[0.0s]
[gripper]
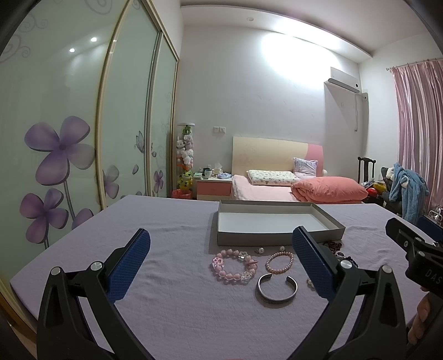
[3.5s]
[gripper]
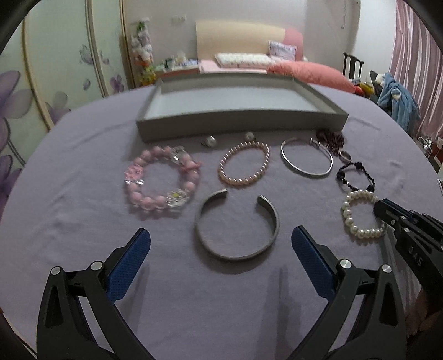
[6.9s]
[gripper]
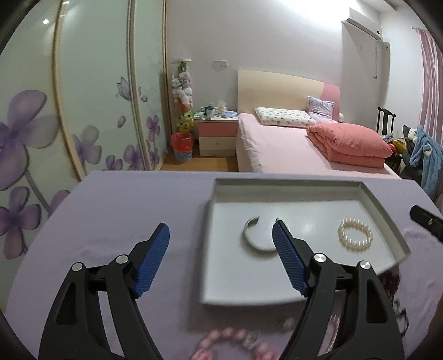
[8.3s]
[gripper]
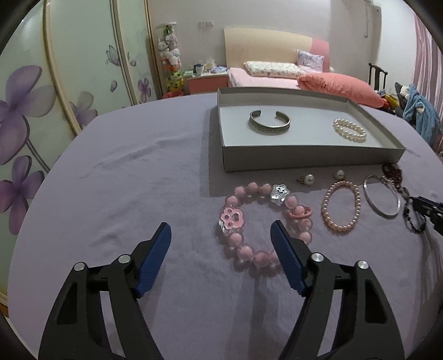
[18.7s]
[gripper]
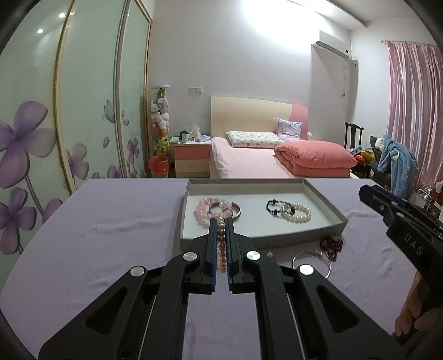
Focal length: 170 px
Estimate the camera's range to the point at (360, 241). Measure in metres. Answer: 0.25
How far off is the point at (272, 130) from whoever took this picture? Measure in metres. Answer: 2.26
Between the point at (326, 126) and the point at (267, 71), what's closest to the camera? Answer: point at (267, 71)
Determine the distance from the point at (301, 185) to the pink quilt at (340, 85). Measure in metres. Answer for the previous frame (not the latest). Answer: 1.28
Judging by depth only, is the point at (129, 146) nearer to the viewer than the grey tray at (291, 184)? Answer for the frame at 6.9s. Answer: No.
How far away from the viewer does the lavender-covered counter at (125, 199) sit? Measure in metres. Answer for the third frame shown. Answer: 0.29
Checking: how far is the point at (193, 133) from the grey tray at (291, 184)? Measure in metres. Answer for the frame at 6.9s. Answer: 1.86
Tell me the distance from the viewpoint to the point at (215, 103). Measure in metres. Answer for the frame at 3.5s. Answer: 0.26
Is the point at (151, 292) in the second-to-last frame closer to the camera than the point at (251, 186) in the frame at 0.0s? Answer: Yes.
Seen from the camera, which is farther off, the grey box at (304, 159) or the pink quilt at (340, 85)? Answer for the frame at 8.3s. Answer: pink quilt
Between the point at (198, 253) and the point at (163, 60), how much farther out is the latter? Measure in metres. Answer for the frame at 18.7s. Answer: 1.67
